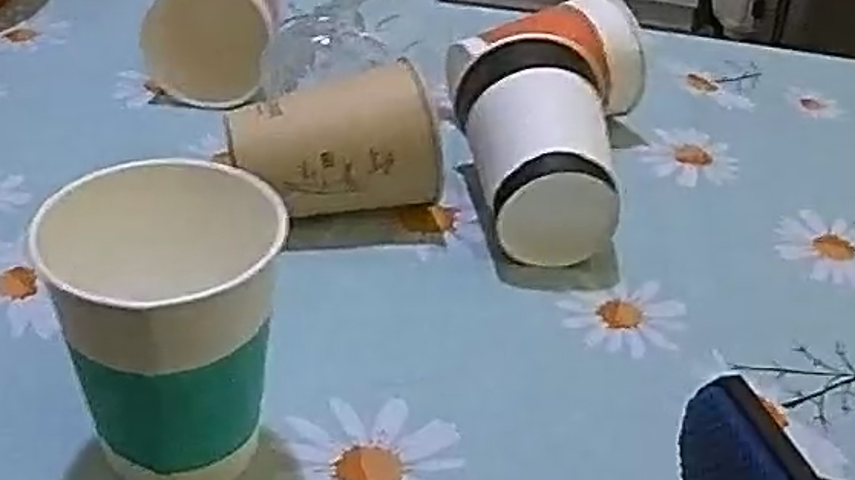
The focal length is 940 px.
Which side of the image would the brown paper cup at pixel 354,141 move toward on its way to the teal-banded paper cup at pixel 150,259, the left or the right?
Left.
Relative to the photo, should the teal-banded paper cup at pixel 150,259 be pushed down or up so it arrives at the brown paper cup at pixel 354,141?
Up.
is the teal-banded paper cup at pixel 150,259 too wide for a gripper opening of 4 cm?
Yep.
